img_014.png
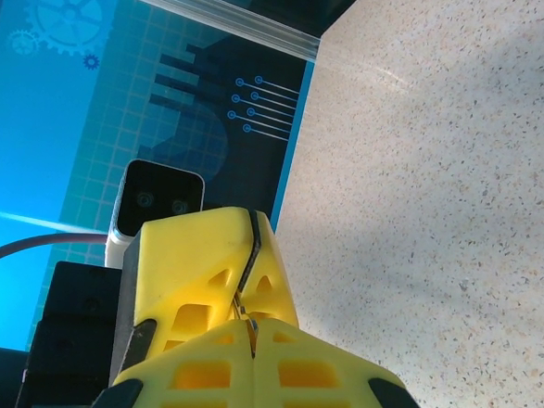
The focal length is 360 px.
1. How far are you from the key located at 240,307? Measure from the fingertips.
10 millimeters
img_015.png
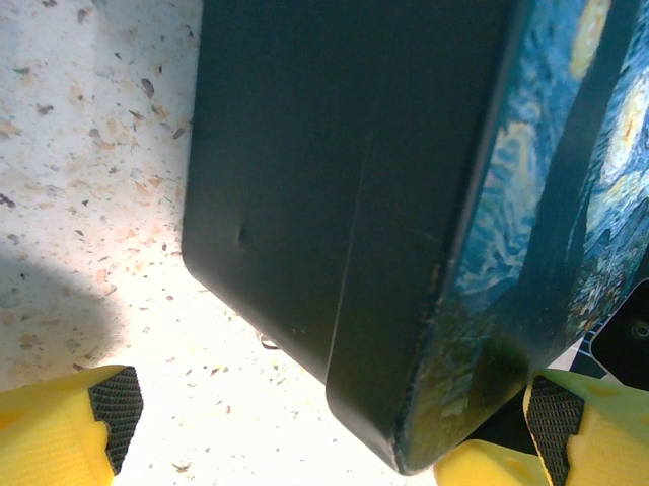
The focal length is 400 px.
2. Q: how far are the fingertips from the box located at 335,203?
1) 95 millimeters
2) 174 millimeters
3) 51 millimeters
3
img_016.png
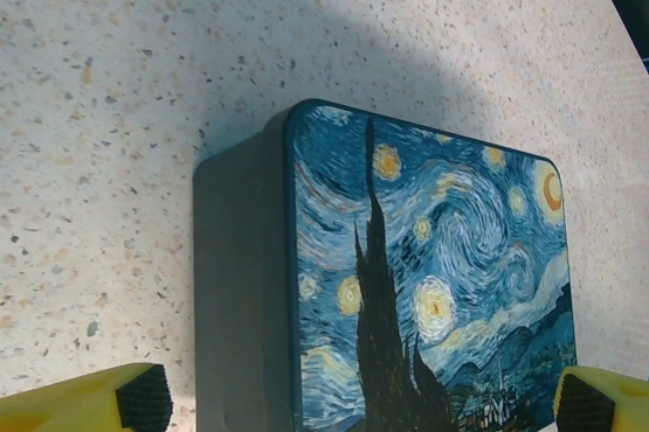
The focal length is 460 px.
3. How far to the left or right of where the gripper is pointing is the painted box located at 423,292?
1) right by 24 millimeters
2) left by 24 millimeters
1
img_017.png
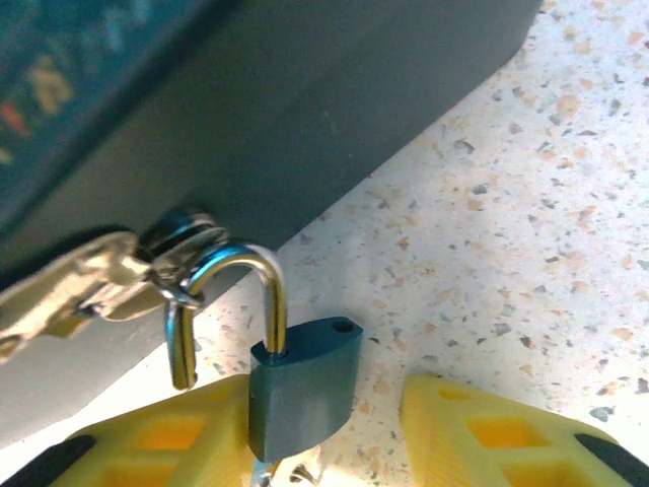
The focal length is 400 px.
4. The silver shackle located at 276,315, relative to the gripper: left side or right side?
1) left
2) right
1
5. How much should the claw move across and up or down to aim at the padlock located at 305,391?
Left by 6 millimeters / up by 10 millimeters
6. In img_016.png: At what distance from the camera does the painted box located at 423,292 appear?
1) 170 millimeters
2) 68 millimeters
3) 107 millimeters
1
